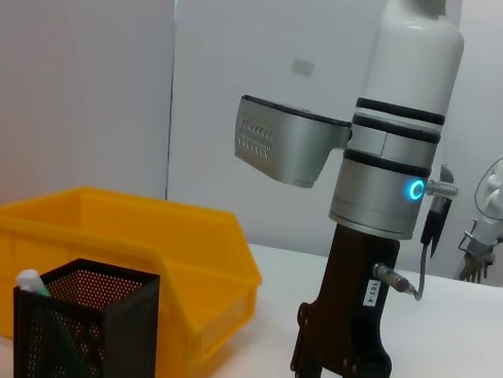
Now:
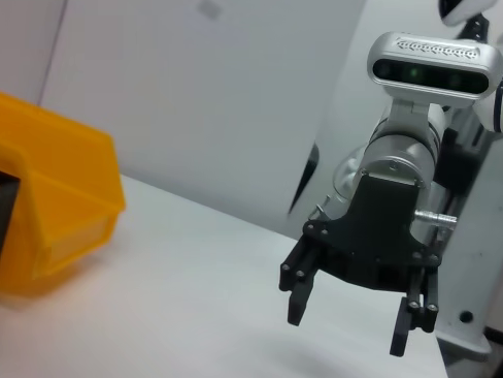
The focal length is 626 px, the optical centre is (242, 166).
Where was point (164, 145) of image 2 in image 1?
[288, 208]
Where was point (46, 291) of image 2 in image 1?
[205, 377]
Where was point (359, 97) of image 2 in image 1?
[480, 111]
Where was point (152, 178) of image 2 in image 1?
[283, 242]
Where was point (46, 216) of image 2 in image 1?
[191, 302]
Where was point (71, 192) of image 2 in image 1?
[209, 275]
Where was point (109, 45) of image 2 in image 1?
[218, 126]
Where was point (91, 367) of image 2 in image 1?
out of view
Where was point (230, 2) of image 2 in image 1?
[321, 57]
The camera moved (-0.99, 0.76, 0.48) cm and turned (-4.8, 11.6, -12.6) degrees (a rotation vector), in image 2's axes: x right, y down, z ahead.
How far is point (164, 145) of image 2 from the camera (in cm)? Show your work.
Match in image 1: (288, 208)
Lens distortion: small
Without the rotation = (288, 208) rotated by (4.8, -11.6, 12.6) degrees = (157, 151)
Disparity in x = 157 − 164 = -7 px, too small to triangulate
Depth by eye ≈ 91.1 cm
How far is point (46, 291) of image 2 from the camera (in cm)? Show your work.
Match in image 1: (205, 377)
Lens distortion: small
Without the rotation = (205, 377) rotated by (4.8, -11.6, 12.6) degrees = (37, 300)
Disparity in x = 37 − 46 = -9 px, too small to triangulate
Depth by eye ≈ 52.1 cm
